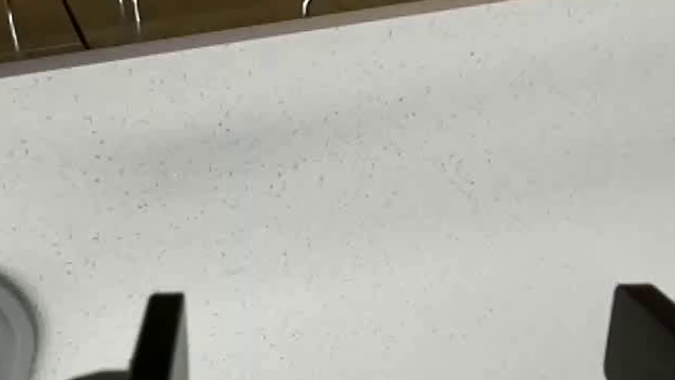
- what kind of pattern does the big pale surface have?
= speckled
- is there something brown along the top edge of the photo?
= yes
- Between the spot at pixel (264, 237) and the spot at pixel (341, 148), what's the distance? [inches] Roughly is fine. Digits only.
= 3
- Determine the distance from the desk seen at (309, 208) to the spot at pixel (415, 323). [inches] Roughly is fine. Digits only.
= 6
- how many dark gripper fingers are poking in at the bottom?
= there are two gripper fingers.
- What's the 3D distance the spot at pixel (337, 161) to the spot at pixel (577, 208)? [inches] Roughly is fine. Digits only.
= 9
